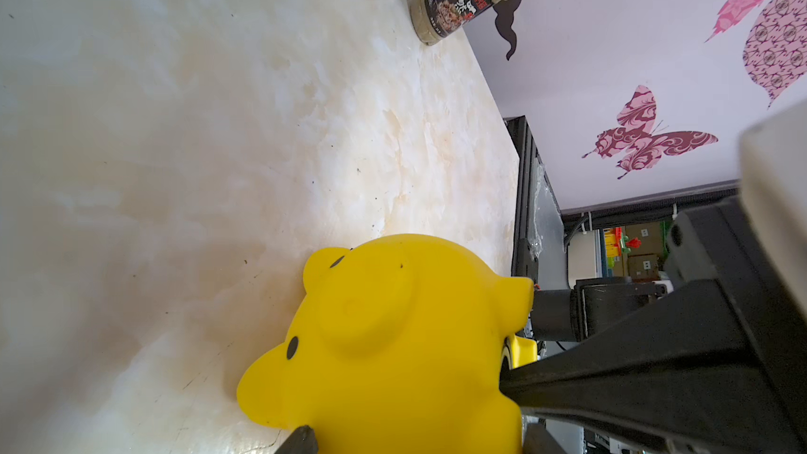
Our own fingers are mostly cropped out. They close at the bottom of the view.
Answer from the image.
The spice bottle at (x=452, y=13) is the target. How far do I shift sideways and vertically to align, in metres?
Answer:
right 0.034 m, up 0.146 m
Could you estimate how far the spice bottle at (x=452, y=13) is from the camera, in metres?
Answer:
0.270 m
